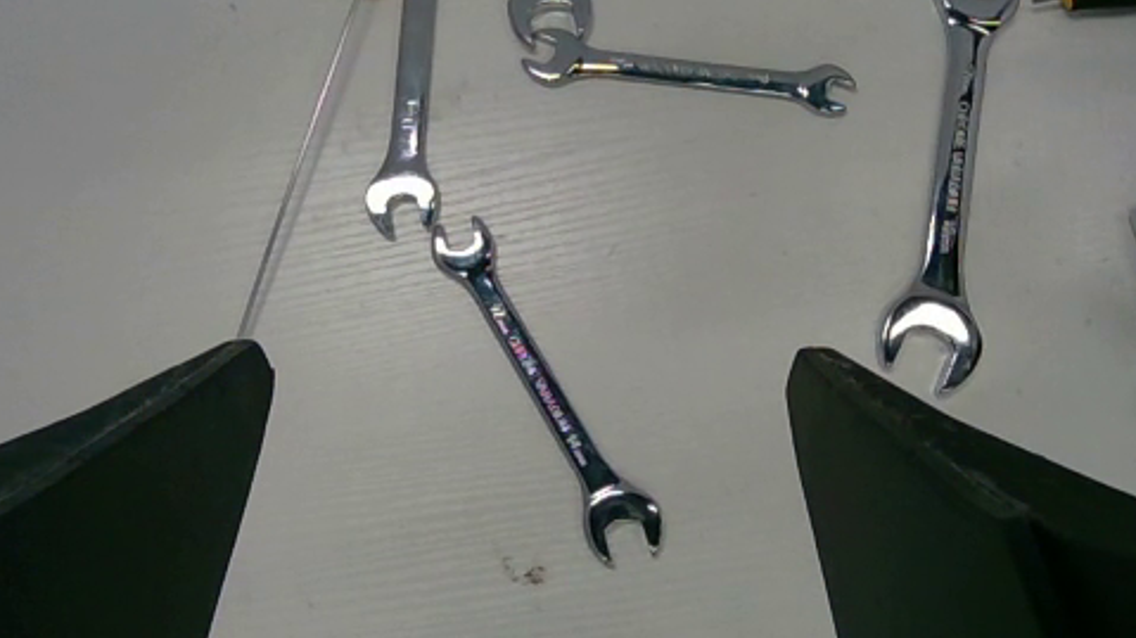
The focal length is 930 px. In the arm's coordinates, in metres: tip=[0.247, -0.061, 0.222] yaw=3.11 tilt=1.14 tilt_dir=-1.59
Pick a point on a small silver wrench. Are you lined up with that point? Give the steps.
Small silver wrench: at (404, 179)
Going straight down, the gripper lands at: (563, 445)
Error right in the image ≈ -0.065 m
Error up in the image ≈ 0.106 m
Image right, in the arm's axes = (cos(yaw), sin(yaw)) = (cos(3.11), sin(3.11)) = (-1.000, 0.032)
Image up, in the arm's axes = (-sin(yaw), cos(yaw)) = (-0.032, -1.000)
Move = error right × image right + error up × image up = -0.065 × (-1.000, 0.032) + 0.106 × (-0.032, -1.000) = (0.062, -0.108) m
New position = tip + move = (0.247, -0.061) + (0.062, -0.108) = (0.309, -0.169) m
Distance to move = √(0.062² + (-0.108)²) = 0.125 m
Lined up (within 0.02 m)? 0.125 ≥ 0.02, so no
